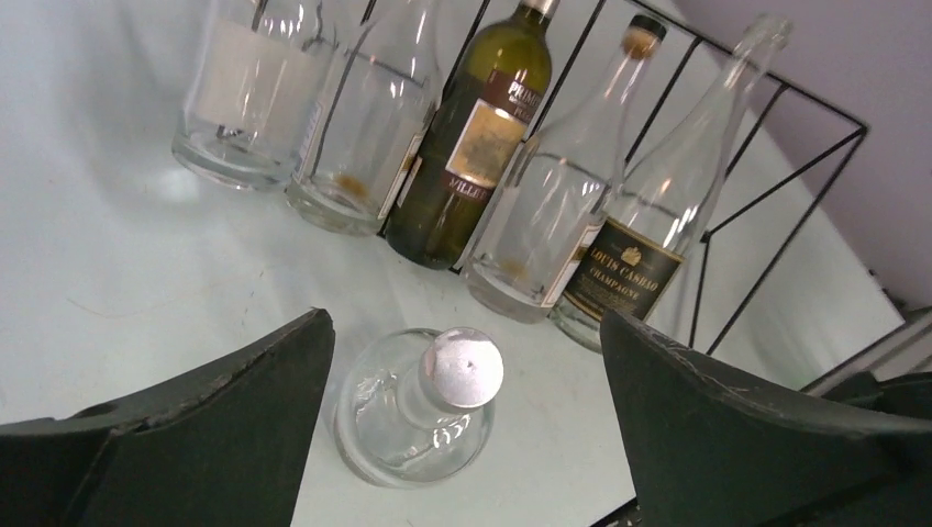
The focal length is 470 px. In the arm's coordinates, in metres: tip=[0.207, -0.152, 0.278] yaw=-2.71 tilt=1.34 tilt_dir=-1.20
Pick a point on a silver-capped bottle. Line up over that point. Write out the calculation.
Silver-capped bottle: at (412, 427)
Going straight down, the gripper lands at: (432, 354)
Offset right in the picture ≈ 0.009 m (measured in the arm's xy plane; from this camera angle, the point appears left of the landing spot)
Offset up in the picture ≈ -0.017 m
Picture right, in the arm's axes = (cos(yaw), sin(yaw)) = (cos(-2.71), sin(-2.71)) = (-0.908, -0.418)
Picture up, in the arm's axes = (-sin(yaw), cos(yaw)) = (0.418, -0.908)
Move = offset right · picture right + offset up · picture up = 0.009 · (-0.908, -0.418) + (-0.017) · (0.418, -0.908) = (-0.015, 0.012) m
Target = tip + move = (0.207, -0.152) + (-0.015, 0.012) = (0.192, -0.140) m
Length of the move = √((-0.015)² + 0.012²) = 0.019 m
Lined up to begin with (within 0.02 m)? 0.019 < 0.02, so yes
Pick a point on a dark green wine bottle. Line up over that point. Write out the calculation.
Dark green wine bottle: at (494, 98)
Going straight down, the gripper lands at: (432, 354)
Offset right in the picture ≈ 0.056 m
Offset up in the picture ≈ 0.221 m
Picture right, in the arm's axes = (cos(yaw), sin(yaw)) = (cos(-2.71), sin(-2.71)) = (-0.908, -0.418)
Picture up, in the arm's axes = (-sin(yaw), cos(yaw)) = (0.418, -0.908)
Move = offset right · picture right + offset up · picture up = 0.056 · (-0.908, -0.418) + 0.221 · (0.418, -0.908) = (0.042, -0.224) m
Target = tip + move = (0.207, -0.152) + (0.042, -0.224) = (0.249, -0.376) m
Length of the move = √(0.042² + (-0.224)²) = 0.228 m
Lined up to begin with (within 0.02 m)? 0.228 ≥ 0.02, so no
